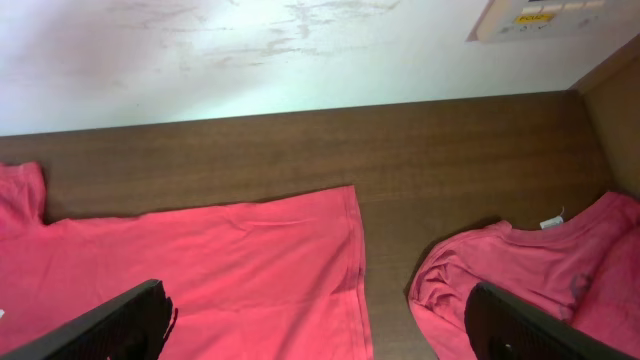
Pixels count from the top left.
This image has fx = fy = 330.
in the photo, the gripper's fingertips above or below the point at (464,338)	above
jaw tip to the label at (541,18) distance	385 millimeters
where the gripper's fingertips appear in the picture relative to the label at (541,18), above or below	below
